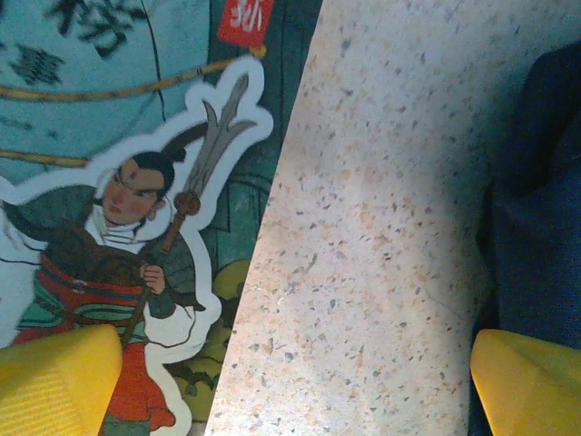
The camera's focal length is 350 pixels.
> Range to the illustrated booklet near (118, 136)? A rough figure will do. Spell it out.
one hundred two millimetres
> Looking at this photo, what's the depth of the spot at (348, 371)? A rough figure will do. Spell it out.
one hundred forty-four millimetres
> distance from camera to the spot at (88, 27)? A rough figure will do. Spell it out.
ninety-seven millimetres
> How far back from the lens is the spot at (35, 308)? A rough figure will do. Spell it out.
one hundred millimetres
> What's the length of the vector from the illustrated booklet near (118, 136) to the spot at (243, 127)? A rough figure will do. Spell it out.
thirty-seven millimetres
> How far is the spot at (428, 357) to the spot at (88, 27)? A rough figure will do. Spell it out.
one hundred seventy-five millimetres
